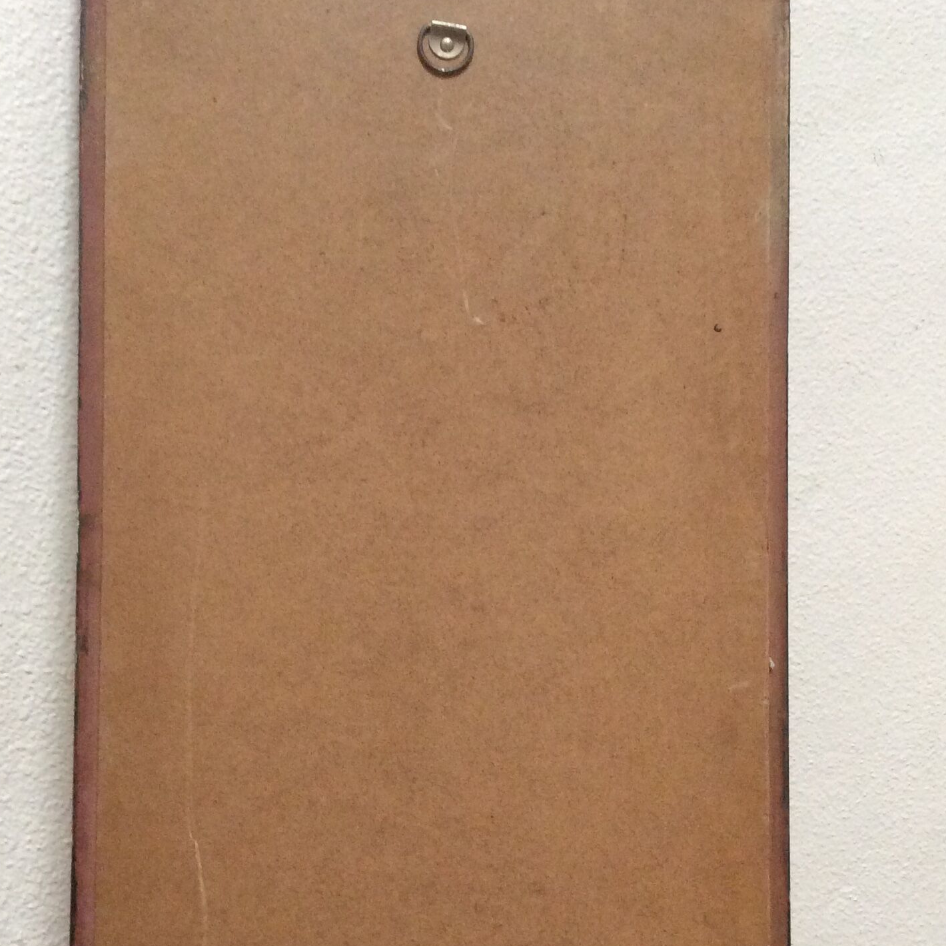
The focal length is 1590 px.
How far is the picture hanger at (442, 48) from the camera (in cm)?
72.5
